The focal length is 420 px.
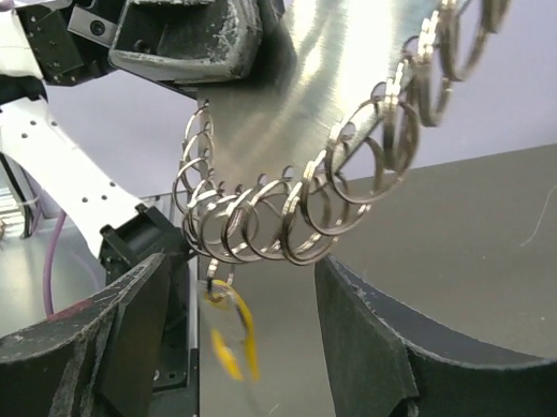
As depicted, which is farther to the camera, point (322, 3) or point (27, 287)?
point (27, 287)

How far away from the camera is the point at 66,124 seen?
669 mm

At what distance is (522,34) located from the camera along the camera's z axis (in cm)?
70.7

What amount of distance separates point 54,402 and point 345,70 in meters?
0.082

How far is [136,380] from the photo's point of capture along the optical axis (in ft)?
0.342

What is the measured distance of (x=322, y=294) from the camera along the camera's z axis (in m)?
0.142

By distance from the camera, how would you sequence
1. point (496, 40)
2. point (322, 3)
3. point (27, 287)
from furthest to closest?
point (496, 40) → point (27, 287) → point (322, 3)

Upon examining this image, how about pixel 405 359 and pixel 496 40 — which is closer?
pixel 405 359

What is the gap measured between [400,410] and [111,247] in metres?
0.387

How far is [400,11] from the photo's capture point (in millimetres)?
83

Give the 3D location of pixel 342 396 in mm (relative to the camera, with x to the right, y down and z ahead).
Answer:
(17, 49, 110)

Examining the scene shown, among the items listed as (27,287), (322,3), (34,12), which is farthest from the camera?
(27,287)

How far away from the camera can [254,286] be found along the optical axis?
1.813ft

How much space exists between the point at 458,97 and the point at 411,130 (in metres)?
0.747

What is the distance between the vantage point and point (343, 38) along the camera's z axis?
9.4 cm

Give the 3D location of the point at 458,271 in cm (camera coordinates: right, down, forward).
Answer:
(22.4, 7.9, 53.7)

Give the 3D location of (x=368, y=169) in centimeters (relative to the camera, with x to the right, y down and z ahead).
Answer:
(16.1, -7.0, 76.9)

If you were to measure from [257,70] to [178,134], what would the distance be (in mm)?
625

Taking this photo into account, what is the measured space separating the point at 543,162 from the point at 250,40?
2.518ft

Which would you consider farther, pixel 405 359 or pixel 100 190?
pixel 100 190

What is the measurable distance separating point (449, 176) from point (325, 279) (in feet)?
2.132

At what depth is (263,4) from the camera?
0.123 metres

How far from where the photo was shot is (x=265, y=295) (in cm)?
53.8
